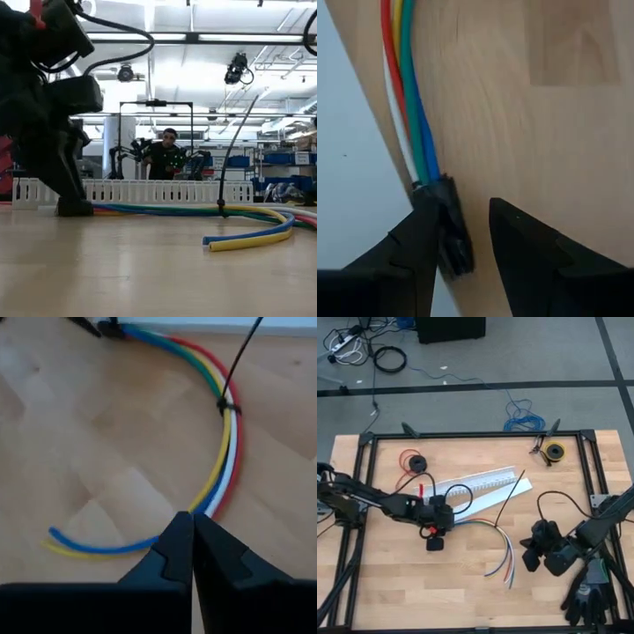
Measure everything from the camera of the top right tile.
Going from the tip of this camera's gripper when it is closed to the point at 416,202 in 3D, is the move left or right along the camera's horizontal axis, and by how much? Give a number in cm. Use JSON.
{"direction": "left", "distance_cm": 2.2}

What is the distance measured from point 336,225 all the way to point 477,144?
74 mm

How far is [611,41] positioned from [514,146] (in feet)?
0.241

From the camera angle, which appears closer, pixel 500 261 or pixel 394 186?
pixel 500 261

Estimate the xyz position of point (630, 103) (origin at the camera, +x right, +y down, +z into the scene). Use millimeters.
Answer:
(73, -26, 145)

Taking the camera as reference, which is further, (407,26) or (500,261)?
(407,26)

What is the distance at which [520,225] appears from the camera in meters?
0.082

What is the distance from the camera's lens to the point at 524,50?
0.146 metres

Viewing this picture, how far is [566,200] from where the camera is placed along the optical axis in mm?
133

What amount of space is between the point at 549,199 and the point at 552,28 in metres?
0.086

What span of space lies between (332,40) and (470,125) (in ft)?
0.274

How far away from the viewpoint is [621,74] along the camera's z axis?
5.80 inches

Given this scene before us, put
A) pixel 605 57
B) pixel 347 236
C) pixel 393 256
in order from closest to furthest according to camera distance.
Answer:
pixel 393 256 < pixel 347 236 < pixel 605 57

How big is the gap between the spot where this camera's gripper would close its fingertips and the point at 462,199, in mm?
19

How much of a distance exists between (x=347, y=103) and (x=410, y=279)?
0.353ft

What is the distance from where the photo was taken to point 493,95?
140 millimetres

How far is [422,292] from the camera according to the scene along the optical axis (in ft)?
0.217

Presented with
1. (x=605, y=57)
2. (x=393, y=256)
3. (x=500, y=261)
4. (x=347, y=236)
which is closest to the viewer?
(x=393, y=256)

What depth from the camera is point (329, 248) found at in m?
0.119

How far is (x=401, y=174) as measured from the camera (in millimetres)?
128

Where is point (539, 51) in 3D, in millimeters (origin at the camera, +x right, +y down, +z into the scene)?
(31, -53, 146)

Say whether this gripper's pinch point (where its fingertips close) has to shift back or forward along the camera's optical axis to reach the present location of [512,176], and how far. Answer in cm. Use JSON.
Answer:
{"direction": "forward", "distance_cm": 2.3}

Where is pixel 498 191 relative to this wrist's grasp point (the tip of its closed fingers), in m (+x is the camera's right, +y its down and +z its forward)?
(0.013, -0.005, 0.022)

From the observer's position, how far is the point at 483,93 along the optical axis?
0.459 ft

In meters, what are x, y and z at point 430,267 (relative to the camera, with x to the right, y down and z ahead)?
(-0.012, 0.030, 0.077)

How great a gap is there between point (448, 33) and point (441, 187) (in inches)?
3.19
